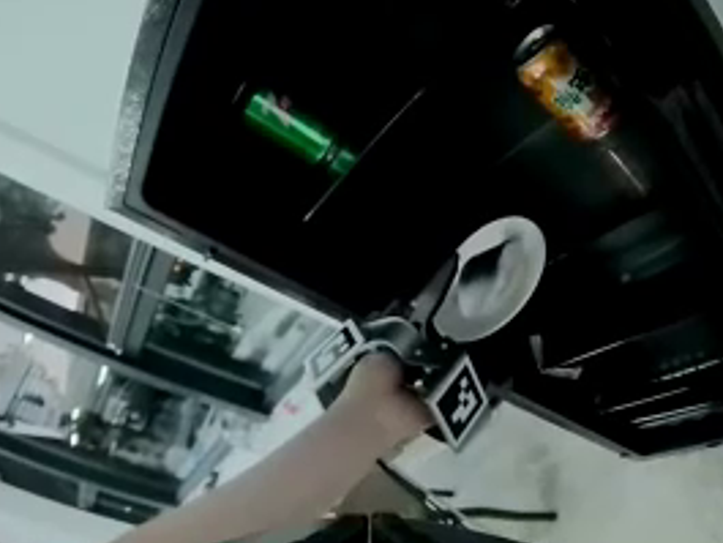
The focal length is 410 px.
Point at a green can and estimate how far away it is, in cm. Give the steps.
Pixel: (309, 140)
Edge pixels: (250, 100), (349, 168)
Apparent span = sqrt((349 - 250)^2 + (168 - 100)^2) = 120 px
Actual span ≈ 12.2 cm
Distance = focal length * actual span / apparent span = 410 * 12.2 / 120 = 41.7 cm
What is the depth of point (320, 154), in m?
0.410
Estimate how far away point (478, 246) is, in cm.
41.2
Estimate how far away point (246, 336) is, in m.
1.596
